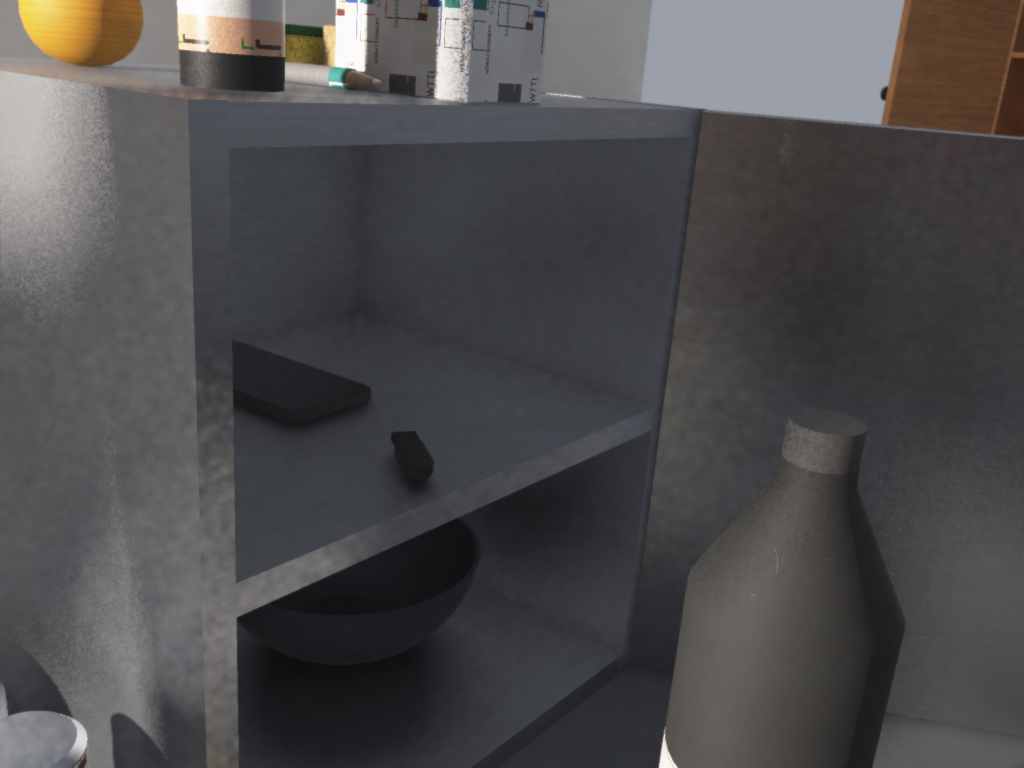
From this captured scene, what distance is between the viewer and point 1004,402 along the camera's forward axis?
63.4 cm

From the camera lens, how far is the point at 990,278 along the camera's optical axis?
61.3 cm

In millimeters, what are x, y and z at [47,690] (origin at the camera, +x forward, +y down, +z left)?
(529, 166, 251)

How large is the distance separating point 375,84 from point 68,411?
217 mm

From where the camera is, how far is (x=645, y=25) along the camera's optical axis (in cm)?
574.5

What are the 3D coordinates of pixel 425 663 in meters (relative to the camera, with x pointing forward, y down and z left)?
(0.707, 0.202, 0.063)

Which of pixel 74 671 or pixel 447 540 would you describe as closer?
pixel 74 671

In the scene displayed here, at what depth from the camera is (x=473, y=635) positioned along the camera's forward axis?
2.447 feet

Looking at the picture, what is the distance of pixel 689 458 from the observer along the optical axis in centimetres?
68.7

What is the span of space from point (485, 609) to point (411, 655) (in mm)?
87

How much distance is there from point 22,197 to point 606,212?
1.204ft

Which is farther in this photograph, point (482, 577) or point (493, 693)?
point (482, 577)

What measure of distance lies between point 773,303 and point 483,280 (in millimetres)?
222

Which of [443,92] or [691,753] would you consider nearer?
[691,753]

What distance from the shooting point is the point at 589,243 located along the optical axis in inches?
26.79

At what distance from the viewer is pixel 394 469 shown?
54.2 centimetres

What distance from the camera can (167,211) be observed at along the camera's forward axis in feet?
1.191
